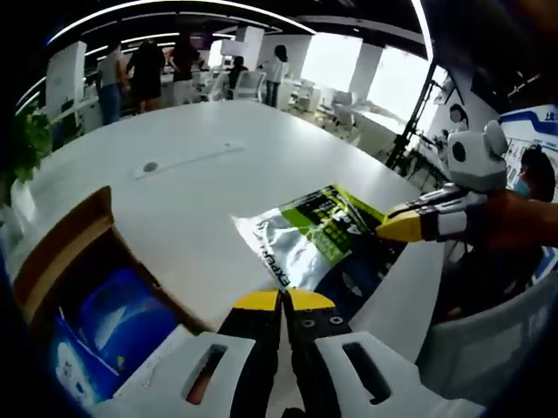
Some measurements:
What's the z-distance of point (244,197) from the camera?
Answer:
32.2 cm
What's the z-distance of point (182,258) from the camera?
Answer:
21.0 cm
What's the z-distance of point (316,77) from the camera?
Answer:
433.6 cm
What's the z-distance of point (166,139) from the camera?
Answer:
43.1 cm
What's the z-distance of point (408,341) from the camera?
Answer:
16.9 cm
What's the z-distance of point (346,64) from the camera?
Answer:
366.8 cm
